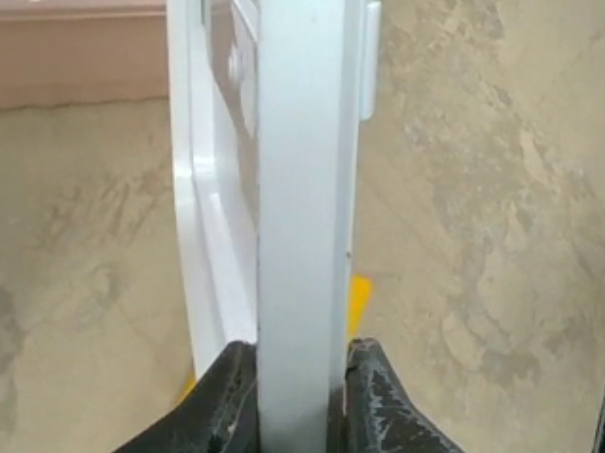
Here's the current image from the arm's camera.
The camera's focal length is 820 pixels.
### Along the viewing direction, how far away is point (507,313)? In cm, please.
roughly 59.9 cm

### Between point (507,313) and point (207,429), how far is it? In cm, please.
roughly 52.8 cm

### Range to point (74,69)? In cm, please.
roughly 53.4 cm

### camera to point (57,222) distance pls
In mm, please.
roughly 556 mm

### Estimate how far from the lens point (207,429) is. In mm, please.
roughly 99 mm

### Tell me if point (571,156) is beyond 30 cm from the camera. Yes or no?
yes

